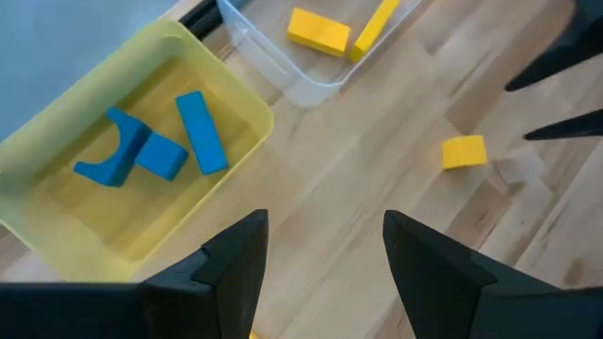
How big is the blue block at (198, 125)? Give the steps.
True size ≈ 7.5 cm
Edges: (187, 94), (216, 171)
Size in the image = √((216 - 187)² + (171 - 94)²) = 82 px
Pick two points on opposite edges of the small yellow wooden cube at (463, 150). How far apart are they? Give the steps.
True size ≈ 3.0 cm
Edges: (462, 137), (465, 166)
Size in the image = √((465 - 462)² + (166 - 137)²) = 29 px
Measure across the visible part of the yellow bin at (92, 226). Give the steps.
True size ≈ 13.3 cm
Edges: (63, 94), (187, 216)
Size in the image = √((187 - 63)² + (216 - 94)²) = 174 px
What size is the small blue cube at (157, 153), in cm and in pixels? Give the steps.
True size ≈ 3.4 cm
Edges: (143, 145), (180, 167)
Size in the image = √((180 - 143)² + (167 - 145)²) = 43 px
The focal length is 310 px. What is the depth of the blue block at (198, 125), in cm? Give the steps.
Depth = focal length · true size / size in the image = 310 · 7.5 / 82 = 28.4 cm
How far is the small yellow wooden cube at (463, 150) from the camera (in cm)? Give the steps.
Depth = focal length · true size / size in the image = 310 · 3.0 / 29 = 32.1 cm
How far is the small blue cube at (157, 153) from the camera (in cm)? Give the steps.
Depth = focal length · true size / size in the image = 310 · 3.4 / 43 = 24.5 cm
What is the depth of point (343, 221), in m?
0.305
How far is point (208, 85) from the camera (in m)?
0.297
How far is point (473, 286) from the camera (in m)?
0.061
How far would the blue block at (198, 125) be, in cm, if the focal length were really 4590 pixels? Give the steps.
Depth = focal length · true size / size in the image = 4590 · 7.5 / 82 = 419.8 cm
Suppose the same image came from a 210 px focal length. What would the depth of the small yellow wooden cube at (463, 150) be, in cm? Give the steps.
Depth = focal length · true size / size in the image = 210 · 3.0 / 29 = 21.7 cm
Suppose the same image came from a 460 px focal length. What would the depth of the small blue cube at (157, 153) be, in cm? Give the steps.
Depth = focal length · true size / size in the image = 460 · 3.4 / 43 = 36.4 cm
